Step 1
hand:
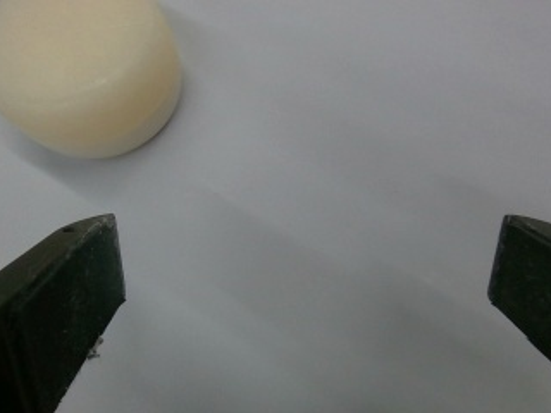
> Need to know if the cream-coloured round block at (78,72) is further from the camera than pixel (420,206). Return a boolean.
false
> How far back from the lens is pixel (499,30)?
about 15.7cm
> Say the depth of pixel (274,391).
about 11.5cm
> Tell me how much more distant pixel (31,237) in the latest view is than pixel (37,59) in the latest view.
about 2.1cm
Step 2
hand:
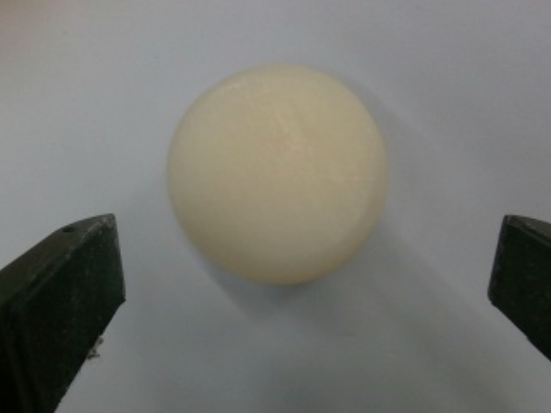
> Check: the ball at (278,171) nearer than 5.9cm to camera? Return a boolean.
false
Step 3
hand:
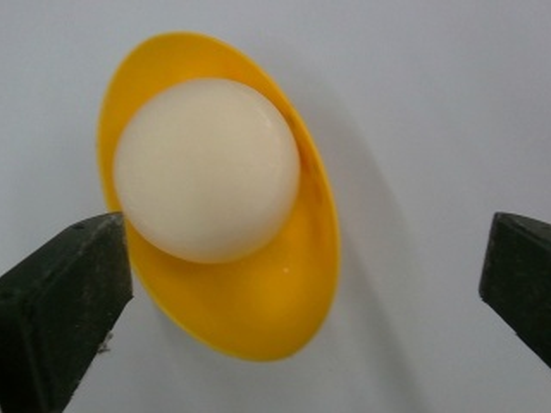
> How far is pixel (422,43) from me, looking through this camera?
about 19.5cm
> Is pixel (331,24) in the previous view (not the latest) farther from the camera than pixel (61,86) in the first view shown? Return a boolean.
true
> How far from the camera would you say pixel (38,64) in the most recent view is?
about 21.5cm
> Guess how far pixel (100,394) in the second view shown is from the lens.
about 12.9cm
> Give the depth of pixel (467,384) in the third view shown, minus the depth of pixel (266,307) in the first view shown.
3.3cm
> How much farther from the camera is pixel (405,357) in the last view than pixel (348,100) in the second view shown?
5.8cm
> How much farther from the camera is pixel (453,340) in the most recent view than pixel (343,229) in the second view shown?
6.3cm
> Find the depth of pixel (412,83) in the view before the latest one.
about 14.1cm
